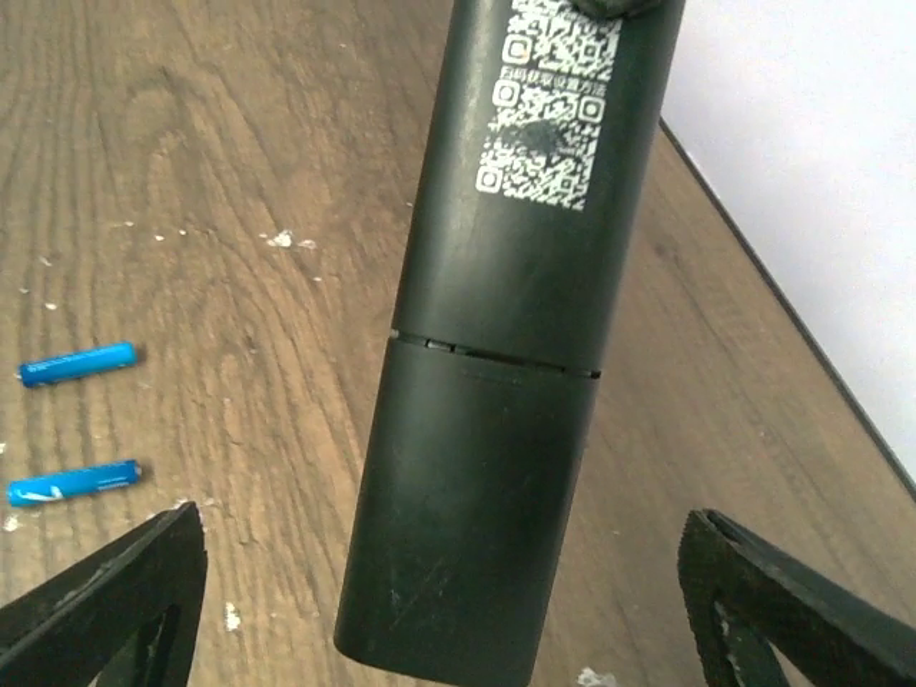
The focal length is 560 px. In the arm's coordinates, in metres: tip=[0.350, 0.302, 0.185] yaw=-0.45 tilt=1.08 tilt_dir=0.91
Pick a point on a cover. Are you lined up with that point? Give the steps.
Cover: at (480, 530)
Spot straight below the gripper: (447, 556)
Error right in the image ~ 0.005 m
Error up in the image ~ 0.004 m
Image right, in the arm's axes = (cos(yaw), sin(yaw)) = (cos(-0.45), sin(-0.45)) = (0.900, -0.435)
Image up, in the arm's axes = (-sin(yaw), cos(yaw)) = (0.435, 0.900)
Move = error right * image right + error up * image up = 0.005 * (0.900, -0.435) + 0.004 * (0.435, 0.900) = (0.006, 0.001) m
New position = tip + move = (0.350, 0.302) + (0.006, 0.001) = (0.356, 0.303) m
Distance to move = sqrt(0.006**2 + 0.001**2) = 0.006 m
Lined up (within 0.02 m)? 0.006 < 0.02, so yes
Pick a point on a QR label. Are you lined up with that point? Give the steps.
QR label: at (551, 93)
Spot straight below the gripper: (447, 556)
Error right in the image ~ -0.001 m
Error up in the image ~ 0.065 m
Image right, in the arm's axes = (cos(yaw), sin(yaw)) = (cos(-0.45), sin(-0.45)) = (0.900, -0.435)
Image up, in the arm's axes = (-sin(yaw), cos(yaw)) = (0.435, 0.900)
Move = error right * image right + error up * image up = -0.001 * (0.900, -0.435) + 0.065 * (0.435, 0.900) = (0.027, 0.059) m
New position = tip + move = (0.350, 0.302) + (0.027, 0.059) = (0.377, 0.361) m
Distance to move = sqrt(0.027**2 + 0.059**2) = 0.065 m
Lined up (within 0.02 m)? 0.065 >= 0.02, so no
